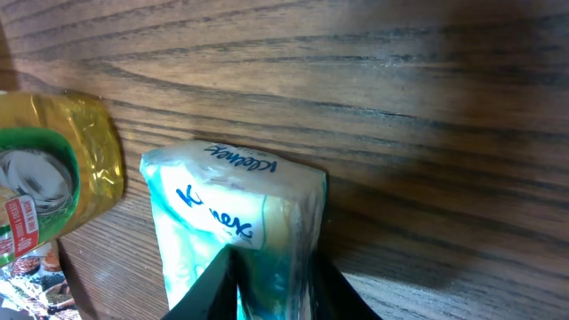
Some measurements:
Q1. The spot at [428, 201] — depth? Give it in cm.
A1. approximately 7.7 centimeters

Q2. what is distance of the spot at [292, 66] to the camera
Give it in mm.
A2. approximately 81 millimeters

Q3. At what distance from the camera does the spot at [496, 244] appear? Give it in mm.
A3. approximately 73 millimeters

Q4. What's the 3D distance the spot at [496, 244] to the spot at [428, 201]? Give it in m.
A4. approximately 0.019 meters

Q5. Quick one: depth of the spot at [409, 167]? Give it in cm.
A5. approximately 7.6 centimeters

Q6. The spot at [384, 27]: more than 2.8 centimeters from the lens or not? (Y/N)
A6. Y

